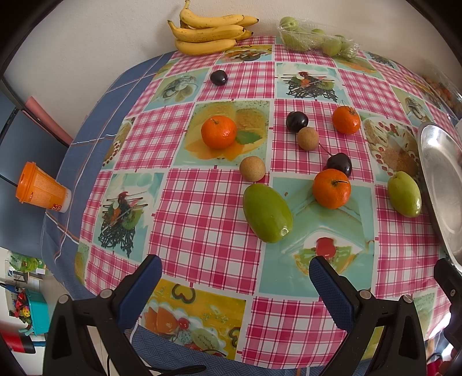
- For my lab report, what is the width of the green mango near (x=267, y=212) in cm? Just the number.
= 3.6
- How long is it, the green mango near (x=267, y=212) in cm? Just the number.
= 5.2
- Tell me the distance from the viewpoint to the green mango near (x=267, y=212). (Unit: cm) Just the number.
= 13.6
